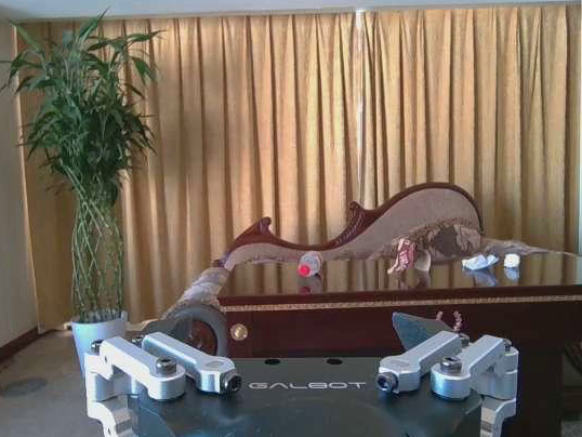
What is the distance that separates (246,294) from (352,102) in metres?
2.409

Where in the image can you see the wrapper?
(402, 255)

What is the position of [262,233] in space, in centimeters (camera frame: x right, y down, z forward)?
(-18.5, 9.2, 268.2)

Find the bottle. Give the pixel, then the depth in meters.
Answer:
[311, 266], 1.265 meters

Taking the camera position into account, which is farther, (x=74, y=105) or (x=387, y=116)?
(x=387, y=116)

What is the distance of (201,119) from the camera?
3.143 m

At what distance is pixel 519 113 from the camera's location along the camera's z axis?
3.265 metres

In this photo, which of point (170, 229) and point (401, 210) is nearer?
point (401, 210)

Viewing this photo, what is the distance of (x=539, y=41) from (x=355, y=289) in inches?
122.24

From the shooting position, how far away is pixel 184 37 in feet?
10.137

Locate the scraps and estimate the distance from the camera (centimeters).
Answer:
(481, 262), 130.6 centimeters

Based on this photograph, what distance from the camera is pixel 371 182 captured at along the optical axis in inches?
127.18

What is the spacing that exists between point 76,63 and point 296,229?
1.806 metres

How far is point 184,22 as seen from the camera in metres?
3.082

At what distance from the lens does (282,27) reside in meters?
3.126

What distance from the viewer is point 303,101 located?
3179 millimetres

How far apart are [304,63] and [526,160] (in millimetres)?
1835

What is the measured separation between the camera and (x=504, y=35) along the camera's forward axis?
324.2cm

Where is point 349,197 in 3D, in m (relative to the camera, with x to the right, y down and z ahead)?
(0.435, -0.157, 3.209)

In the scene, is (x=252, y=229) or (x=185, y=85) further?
(x=185, y=85)
